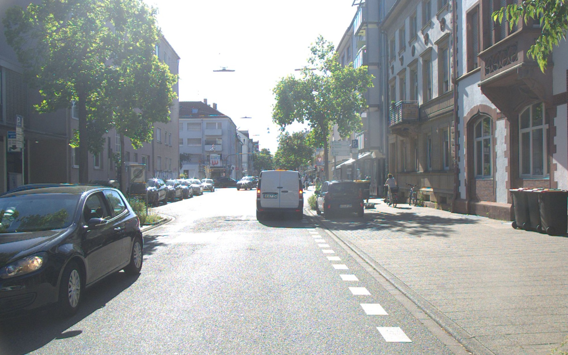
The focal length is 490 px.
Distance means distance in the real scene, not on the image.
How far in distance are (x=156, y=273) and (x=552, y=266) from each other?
261 inches

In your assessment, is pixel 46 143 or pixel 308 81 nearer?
pixel 308 81

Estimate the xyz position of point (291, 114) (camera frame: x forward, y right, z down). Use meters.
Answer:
(29.09, 0.43, -3.53)

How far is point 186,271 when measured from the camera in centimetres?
844

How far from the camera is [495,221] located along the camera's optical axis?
627 inches

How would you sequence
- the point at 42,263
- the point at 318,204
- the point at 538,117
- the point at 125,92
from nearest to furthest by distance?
the point at 42,263
the point at 538,117
the point at 125,92
the point at 318,204

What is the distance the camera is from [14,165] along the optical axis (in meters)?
27.7

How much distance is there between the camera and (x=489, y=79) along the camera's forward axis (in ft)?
50.1

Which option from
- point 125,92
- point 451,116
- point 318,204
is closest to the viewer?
point 125,92

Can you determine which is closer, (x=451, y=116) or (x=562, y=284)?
(x=562, y=284)

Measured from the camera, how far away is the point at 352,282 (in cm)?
759

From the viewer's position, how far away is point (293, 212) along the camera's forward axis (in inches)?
754

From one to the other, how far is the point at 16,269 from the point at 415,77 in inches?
975

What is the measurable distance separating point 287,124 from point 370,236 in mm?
12688

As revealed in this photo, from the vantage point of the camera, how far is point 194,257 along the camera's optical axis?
10071 mm

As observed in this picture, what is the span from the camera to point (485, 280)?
739 centimetres

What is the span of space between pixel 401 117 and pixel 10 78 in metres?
20.5

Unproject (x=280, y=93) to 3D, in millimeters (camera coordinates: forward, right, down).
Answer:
(25684, -206, -4165)

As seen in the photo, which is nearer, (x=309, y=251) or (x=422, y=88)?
(x=309, y=251)

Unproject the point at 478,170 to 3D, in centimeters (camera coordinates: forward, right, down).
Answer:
(1910, 753, -24)

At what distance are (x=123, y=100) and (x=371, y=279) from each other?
13147 millimetres

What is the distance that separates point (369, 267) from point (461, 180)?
12.3 metres

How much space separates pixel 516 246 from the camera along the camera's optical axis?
10.6 m
